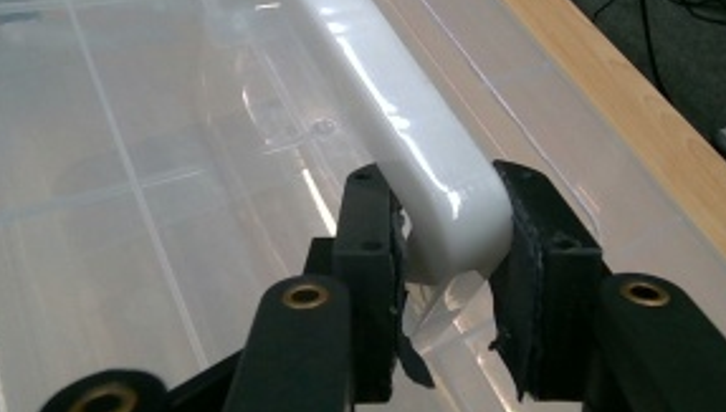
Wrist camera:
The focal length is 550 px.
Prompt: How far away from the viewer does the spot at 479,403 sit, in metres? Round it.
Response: Roughly 0.30 metres from the viewpoint.

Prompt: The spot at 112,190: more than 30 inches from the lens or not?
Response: No

